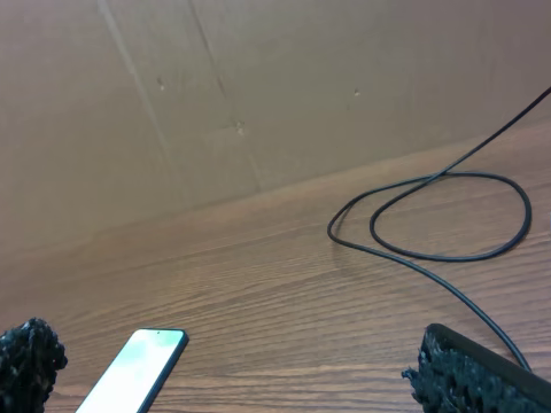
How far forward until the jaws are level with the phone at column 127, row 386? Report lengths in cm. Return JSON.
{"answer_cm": 17.4}

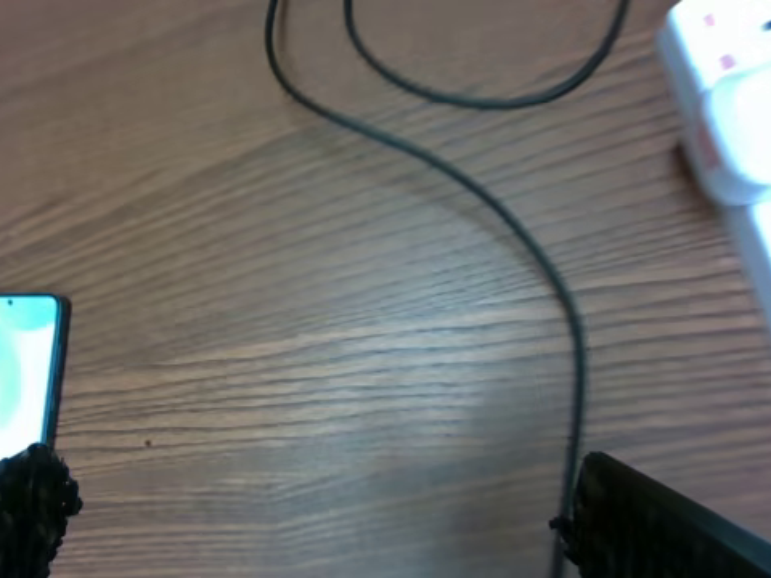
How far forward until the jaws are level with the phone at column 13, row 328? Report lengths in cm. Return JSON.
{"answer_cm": 20.3}

